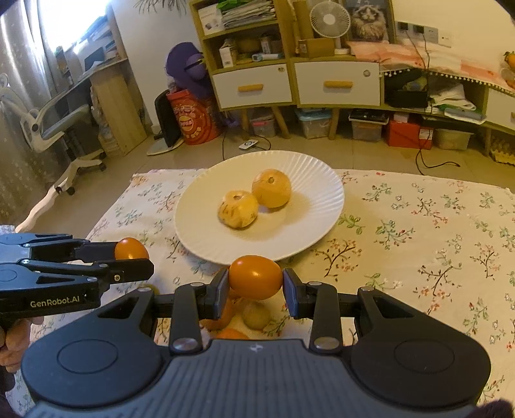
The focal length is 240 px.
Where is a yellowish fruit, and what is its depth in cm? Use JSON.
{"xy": [256, 317], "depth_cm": 20.1}
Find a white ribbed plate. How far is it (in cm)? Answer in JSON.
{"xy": [322, 180], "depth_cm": 29.5}
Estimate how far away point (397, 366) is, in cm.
4.1
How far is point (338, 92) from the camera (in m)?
0.866
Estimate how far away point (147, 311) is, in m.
0.074
